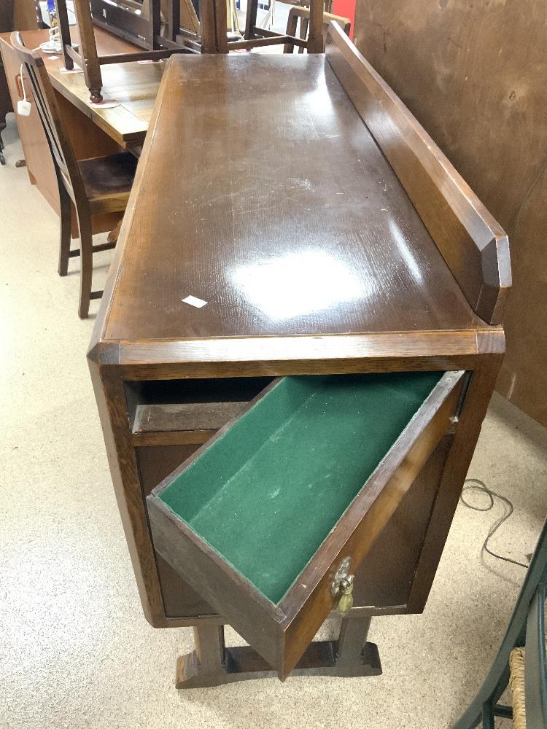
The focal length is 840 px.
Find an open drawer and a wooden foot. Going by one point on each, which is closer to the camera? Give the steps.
Open drawer: pixel (297, 496), depth ≈ 100.5 cm
Wooden foot: pixel (255, 666), depth ≈ 151.1 cm
Comparison: 100.5 < 151.1
Answer: open drawer
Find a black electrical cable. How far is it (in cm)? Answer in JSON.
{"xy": [498, 523], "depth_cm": 183.3}
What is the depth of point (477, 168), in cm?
162.8
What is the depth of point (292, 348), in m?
1.00
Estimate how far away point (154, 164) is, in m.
1.37
